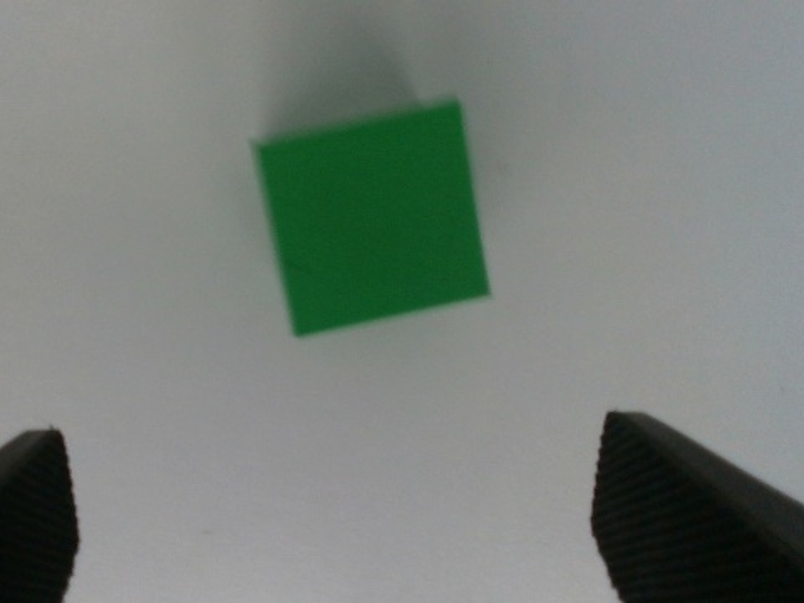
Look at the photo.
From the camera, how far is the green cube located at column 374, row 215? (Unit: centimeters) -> From where the picture was taken, the green cube located at column 374, row 215 is about 17.3 centimeters away.
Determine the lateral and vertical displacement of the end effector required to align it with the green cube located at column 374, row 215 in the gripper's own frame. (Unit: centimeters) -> The lateral and vertical move bringing the gripper in line with the green cube located at column 374, row 215 is 0.9 centimeters to the right and 3.1 centimeters up.
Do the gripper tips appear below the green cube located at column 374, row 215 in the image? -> Yes.
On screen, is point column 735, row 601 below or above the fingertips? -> In the photo, point column 735, row 601 is below the fingertips.
